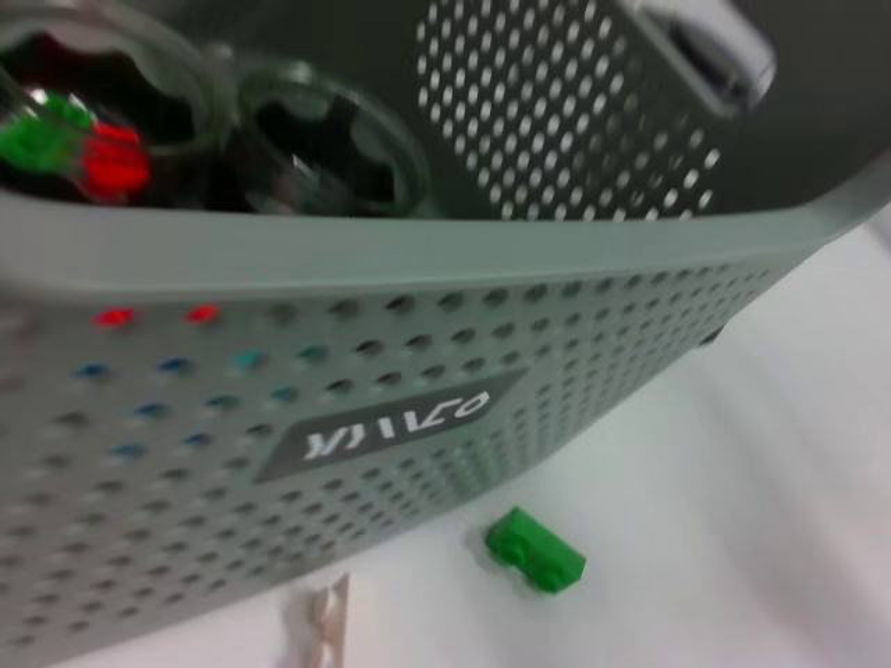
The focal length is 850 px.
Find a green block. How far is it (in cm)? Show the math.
Position in the image: (521, 543)
Endpoints: (495, 524), (571, 582)
Size in the image = √((571 − 495)² + (582 − 524)²) = 96 px
True size ≈ 3.2 cm
Distance from the camera = focal length × true size ÷ size in the image = 850 × 3.2 ÷ 96 = 28.3 cm
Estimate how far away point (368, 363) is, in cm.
13.2
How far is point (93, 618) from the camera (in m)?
0.172
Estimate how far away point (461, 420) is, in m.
0.182
